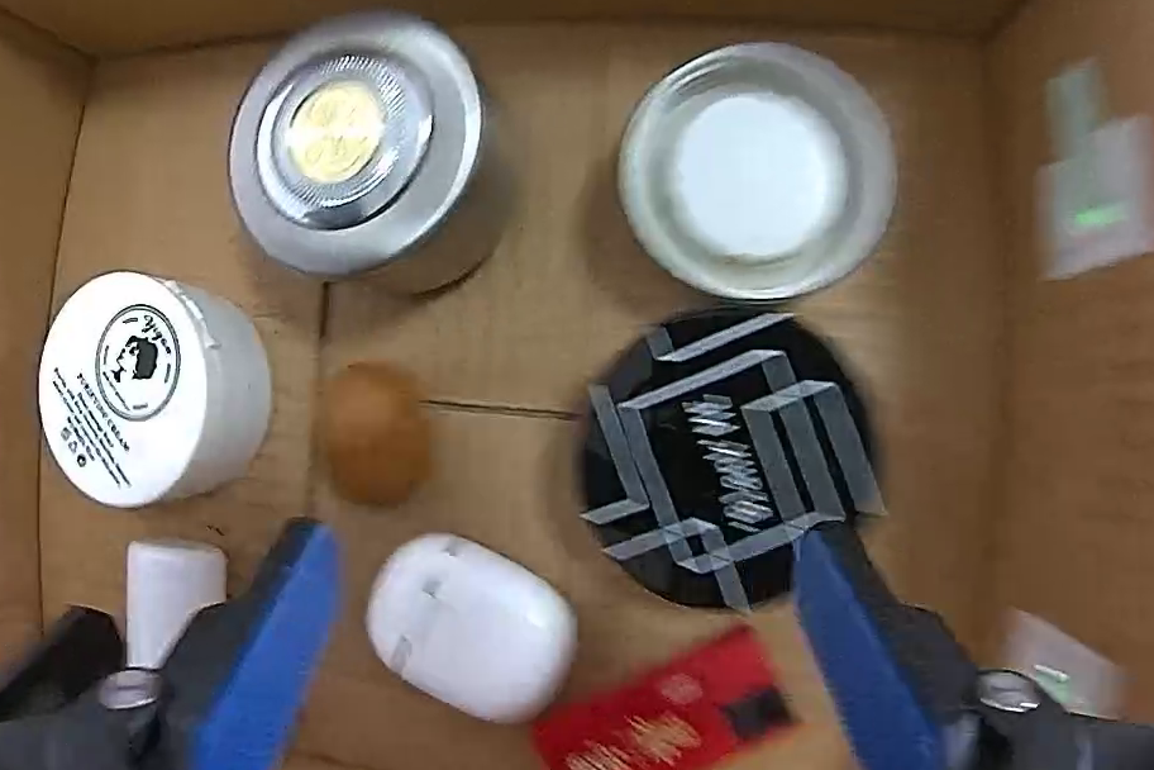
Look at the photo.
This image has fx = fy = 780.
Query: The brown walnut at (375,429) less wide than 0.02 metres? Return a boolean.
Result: false
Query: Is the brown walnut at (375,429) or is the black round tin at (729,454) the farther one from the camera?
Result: the brown walnut
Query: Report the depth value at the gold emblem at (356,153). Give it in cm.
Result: about 16.9 centimetres
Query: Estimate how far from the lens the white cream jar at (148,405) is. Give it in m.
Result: about 0.184 metres
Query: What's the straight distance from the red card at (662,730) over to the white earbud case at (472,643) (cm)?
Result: about 5.5 centimetres
